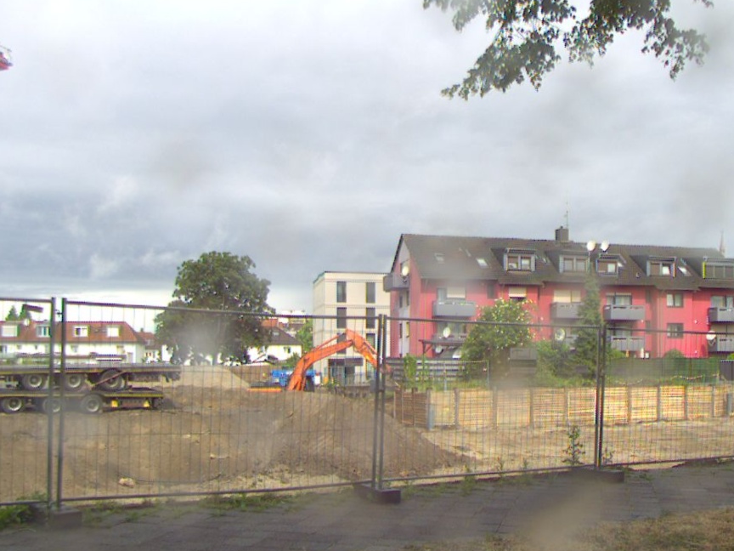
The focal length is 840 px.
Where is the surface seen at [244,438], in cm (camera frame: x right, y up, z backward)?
(-483, -617, -3263)

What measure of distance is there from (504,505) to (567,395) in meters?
49.7

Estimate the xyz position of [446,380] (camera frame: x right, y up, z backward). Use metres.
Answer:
(5.15, -6.47, -53.36)

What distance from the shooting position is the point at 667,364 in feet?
214

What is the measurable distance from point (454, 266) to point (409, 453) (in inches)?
1632

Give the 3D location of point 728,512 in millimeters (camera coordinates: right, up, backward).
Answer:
(3487, -2186, -7811)

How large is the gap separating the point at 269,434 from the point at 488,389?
23012 mm

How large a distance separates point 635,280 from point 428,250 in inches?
798

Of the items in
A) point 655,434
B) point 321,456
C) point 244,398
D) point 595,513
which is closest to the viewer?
point 595,513

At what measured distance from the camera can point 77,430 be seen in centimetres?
3002

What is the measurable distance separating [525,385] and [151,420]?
1167 inches

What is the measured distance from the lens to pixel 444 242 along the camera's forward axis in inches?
3061

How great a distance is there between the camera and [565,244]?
251ft

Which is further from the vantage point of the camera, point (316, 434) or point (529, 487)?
point (316, 434)

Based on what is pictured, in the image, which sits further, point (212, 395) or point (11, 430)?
point (212, 395)

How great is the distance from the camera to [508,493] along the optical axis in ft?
30.2

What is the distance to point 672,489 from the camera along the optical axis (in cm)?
944

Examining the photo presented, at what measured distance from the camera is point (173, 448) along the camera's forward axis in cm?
3112

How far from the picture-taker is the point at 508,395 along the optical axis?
5385 centimetres

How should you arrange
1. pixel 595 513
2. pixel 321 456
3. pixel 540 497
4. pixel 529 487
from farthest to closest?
1. pixel 321 456
2. pixel 529 487
3. pixel 540 497
4. pixel 595 513

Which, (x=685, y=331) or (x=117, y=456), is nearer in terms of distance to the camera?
(x=117, y=456)

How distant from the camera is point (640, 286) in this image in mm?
79173

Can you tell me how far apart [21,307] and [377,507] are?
12.5 ft
